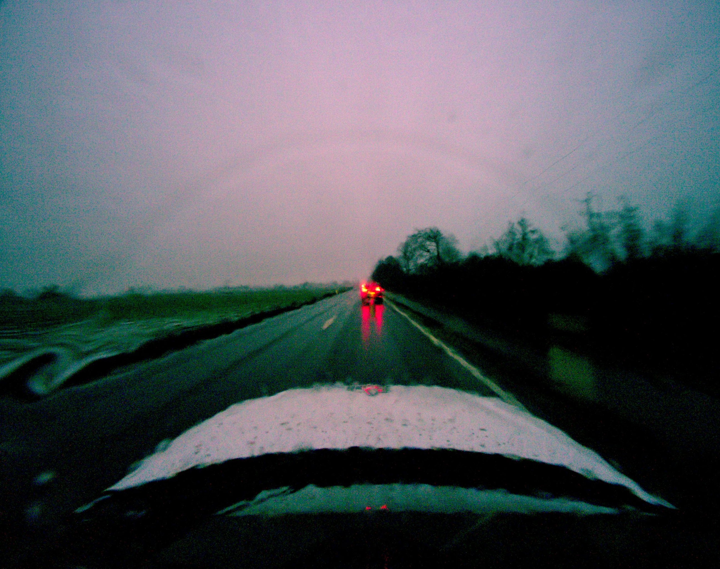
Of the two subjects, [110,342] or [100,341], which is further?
[100,341]

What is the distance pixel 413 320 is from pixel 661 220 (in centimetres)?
2883

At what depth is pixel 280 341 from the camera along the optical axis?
25.6 feet

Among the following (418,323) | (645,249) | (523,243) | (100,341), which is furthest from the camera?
(523,243)

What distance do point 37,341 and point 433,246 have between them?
126 feet

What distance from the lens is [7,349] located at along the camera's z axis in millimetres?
12890

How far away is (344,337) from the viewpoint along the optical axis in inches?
309

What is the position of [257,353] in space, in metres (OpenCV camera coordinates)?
(-2.61, 1.69, 6.55)

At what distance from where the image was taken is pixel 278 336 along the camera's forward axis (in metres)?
8.44

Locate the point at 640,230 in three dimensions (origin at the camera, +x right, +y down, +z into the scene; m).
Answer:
(29.21, -5.46, 28.53)

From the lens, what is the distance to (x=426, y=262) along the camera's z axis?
3914 centimetres

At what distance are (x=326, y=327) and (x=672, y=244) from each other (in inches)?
1132

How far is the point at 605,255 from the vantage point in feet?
104

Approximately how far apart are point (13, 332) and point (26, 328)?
259 centimetres

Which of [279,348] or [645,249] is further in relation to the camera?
[645,249]

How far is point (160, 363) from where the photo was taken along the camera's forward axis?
627 centimetres

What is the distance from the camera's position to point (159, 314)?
30534mm

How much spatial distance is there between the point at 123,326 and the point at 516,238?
188 ft

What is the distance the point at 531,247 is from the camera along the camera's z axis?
45552 millimetres

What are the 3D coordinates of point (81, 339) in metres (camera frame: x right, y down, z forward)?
(-16.01, 3.17, 15.22)

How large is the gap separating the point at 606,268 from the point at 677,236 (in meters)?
5.40

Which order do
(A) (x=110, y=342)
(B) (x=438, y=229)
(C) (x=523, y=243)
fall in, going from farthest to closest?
(C) (x=523, y=243), (B) (x=438, y=229), (A) (x=110, y=342)

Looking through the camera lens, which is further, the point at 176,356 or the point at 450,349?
the point at 176,356
